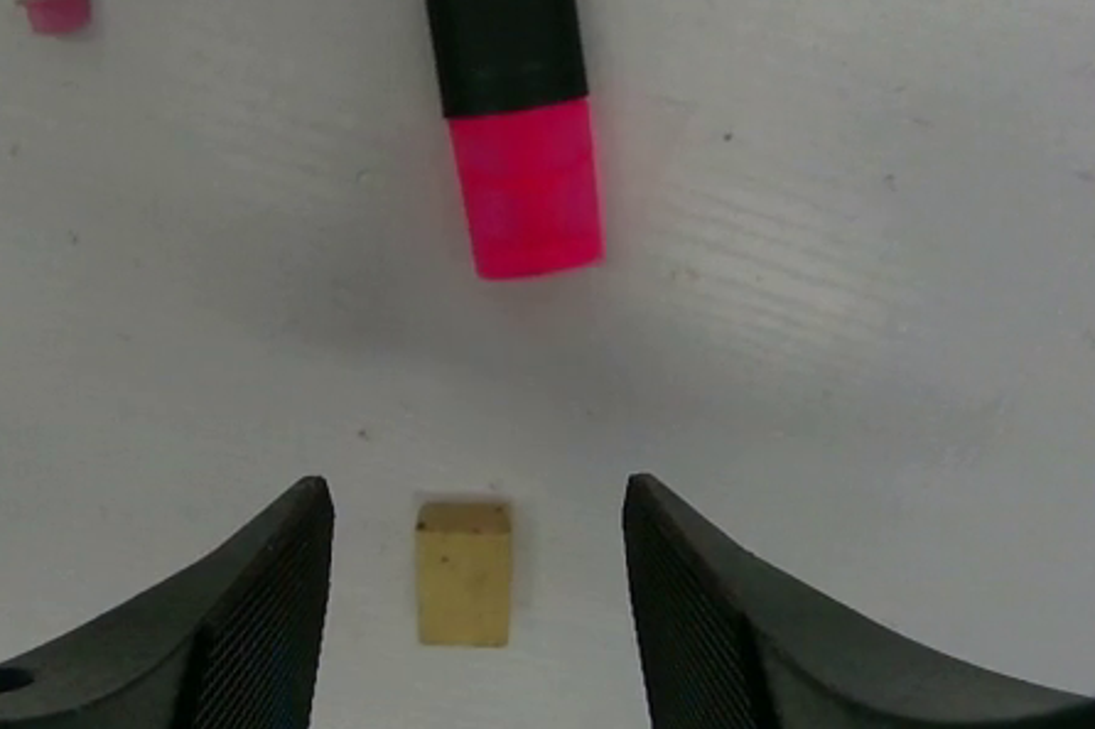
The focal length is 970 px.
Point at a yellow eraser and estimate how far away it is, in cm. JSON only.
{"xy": [460, 536], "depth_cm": 21.8}
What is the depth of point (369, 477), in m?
0.225
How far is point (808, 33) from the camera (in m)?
0.182
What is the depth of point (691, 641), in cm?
10.3
